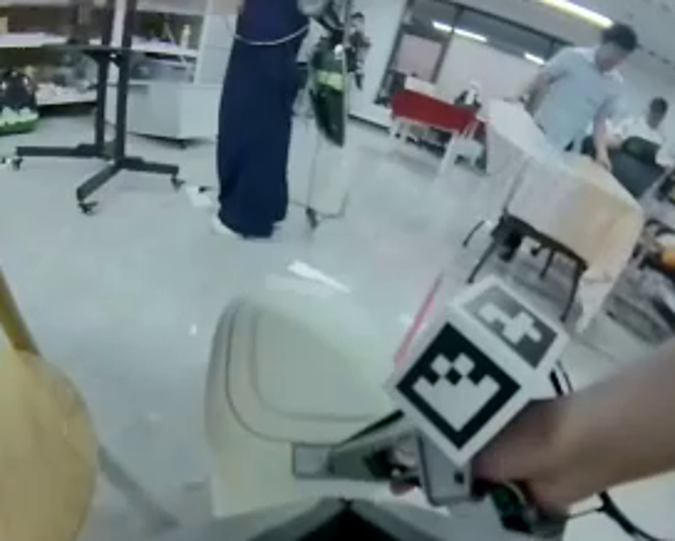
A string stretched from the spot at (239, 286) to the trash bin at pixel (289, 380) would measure 0.9 m.
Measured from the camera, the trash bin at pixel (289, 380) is 0.4 m away.
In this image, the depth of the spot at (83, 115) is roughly 2.6 m.
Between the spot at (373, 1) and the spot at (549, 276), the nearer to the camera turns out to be the spot at (549, 276).
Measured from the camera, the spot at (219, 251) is 1.4 m away.
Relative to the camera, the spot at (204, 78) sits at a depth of 3.7 m.
